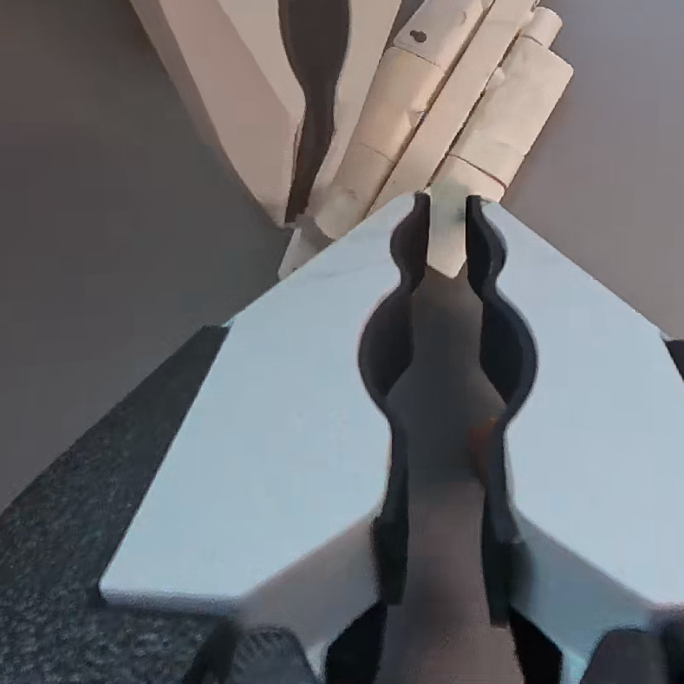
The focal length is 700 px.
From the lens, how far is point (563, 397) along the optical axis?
0.272 ft

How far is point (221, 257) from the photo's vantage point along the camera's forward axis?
16.8 cm

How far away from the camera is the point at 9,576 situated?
74 mm

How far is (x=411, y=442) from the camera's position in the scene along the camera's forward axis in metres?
0.16

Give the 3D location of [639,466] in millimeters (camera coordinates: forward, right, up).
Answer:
(74, 33, -13)

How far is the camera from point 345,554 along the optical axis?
72 millimetres

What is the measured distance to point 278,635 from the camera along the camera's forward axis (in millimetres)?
65

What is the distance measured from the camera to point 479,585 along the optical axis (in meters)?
0.15

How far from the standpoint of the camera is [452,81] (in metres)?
0.15

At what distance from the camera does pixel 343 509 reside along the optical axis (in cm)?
7.4
